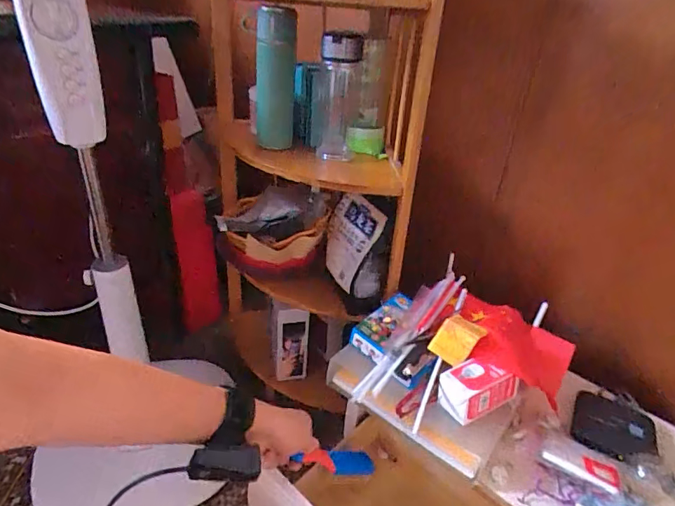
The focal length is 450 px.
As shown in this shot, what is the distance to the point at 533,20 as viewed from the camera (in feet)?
2.130

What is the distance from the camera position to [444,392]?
2.029 feet

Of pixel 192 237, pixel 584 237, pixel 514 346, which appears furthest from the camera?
pixel 192 237

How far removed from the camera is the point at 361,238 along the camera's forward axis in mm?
819

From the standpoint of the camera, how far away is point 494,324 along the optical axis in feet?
2.377

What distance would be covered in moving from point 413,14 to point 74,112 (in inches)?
18.09

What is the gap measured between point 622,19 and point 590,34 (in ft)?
0.136

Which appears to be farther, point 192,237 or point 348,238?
point 192,237

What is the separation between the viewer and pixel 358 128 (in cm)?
83.1

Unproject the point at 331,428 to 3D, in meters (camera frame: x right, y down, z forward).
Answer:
(-0.014, 0.375, 0.951)

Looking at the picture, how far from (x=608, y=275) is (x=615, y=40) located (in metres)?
0.498

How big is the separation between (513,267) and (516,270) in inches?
0.48

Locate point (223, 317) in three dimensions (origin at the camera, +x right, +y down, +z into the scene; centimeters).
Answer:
(-31.5, 17.8, 123.3)

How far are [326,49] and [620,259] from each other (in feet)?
2.350

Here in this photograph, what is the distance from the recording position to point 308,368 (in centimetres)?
100.3

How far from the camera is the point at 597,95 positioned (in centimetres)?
72.7

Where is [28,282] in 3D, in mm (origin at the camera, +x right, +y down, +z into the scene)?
(-555, 53, 799)

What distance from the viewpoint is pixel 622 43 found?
0.628 meters

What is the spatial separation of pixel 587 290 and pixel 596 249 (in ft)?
0.307

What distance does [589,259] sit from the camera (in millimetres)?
943

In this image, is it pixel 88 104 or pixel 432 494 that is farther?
pixel 432 494

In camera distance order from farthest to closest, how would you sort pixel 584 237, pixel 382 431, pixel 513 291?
pixel 513 291 > pixel 584 237 > pixel 382 431

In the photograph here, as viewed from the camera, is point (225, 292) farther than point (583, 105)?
Yes
